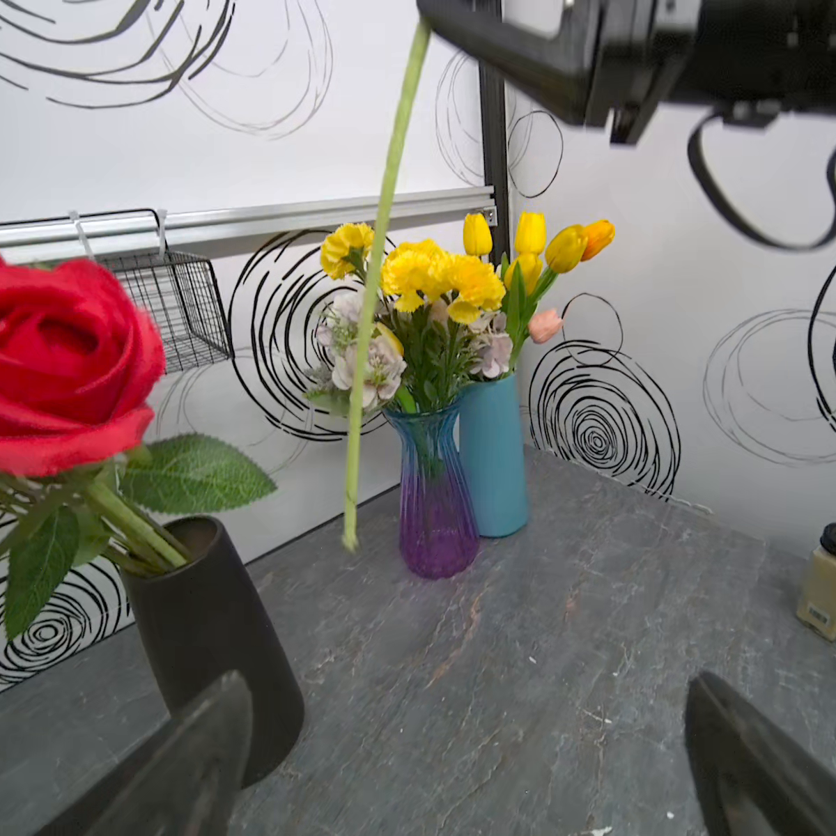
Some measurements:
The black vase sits 0.320 m from the gripper's fingertips.
